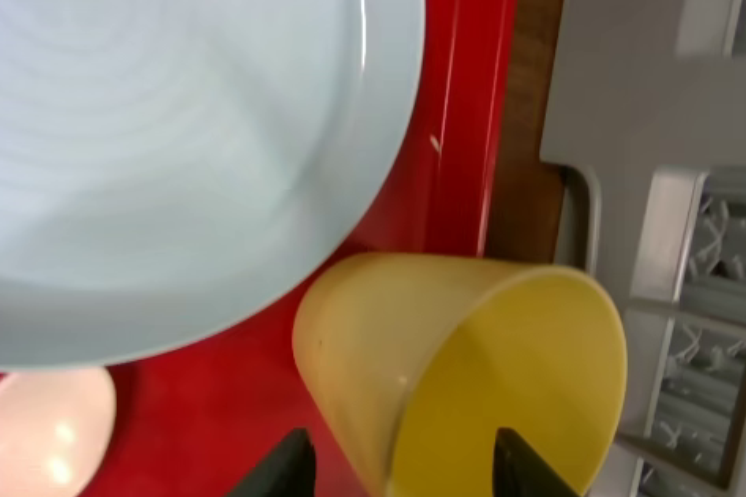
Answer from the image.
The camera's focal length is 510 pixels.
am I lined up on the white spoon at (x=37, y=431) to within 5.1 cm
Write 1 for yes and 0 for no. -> 0
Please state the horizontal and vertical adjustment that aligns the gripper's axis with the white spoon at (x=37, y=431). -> left 0.10 m / down 0.02 m
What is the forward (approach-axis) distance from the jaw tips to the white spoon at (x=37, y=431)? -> roughly 0.03 m
